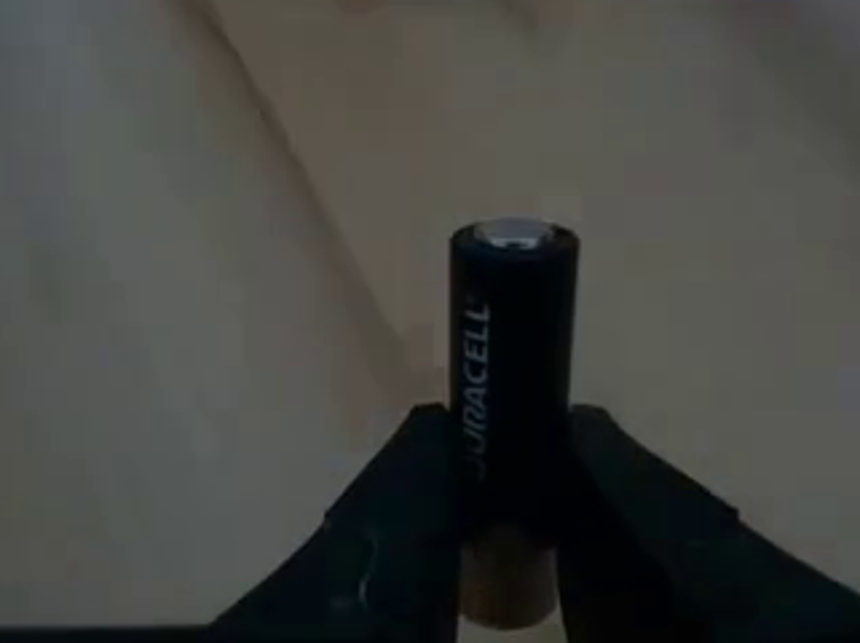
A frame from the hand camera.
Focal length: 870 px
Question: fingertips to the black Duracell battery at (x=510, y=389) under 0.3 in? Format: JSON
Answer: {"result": false}

